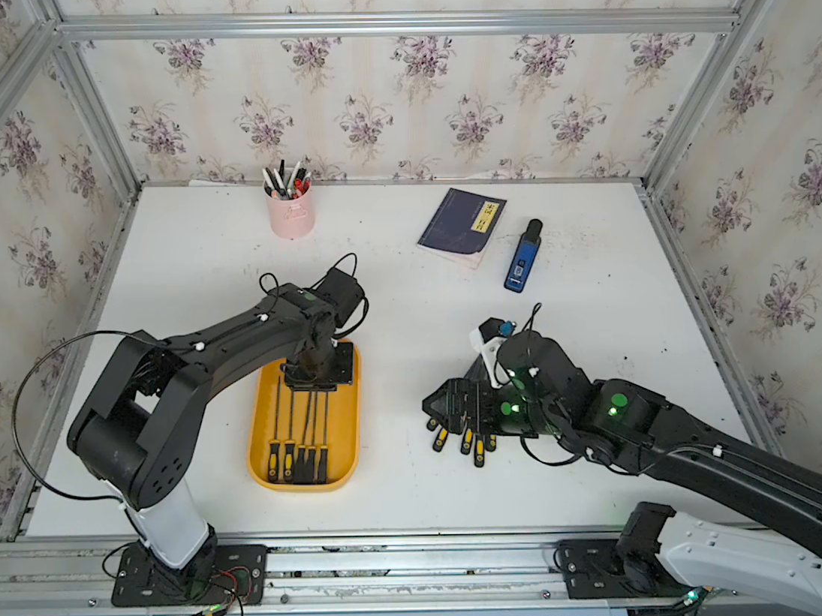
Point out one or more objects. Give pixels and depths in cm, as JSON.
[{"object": "blue black handheld device", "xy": [524, 257], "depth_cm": 106.0}, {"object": "dark blue notebook", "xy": [460, 229], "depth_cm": 113.1}, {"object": "aluminium front rail frame", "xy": [414, 612], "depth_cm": 72.0}, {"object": "pink pen cup", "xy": [298, 216], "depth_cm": 106.9}]
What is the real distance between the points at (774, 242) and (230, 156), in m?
1.053
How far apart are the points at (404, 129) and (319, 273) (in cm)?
51.1
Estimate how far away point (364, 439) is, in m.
0.876
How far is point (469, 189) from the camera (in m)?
1.237
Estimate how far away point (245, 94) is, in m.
1.099
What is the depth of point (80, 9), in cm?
94.4
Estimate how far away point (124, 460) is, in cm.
46.1
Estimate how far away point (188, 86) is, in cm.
107.9
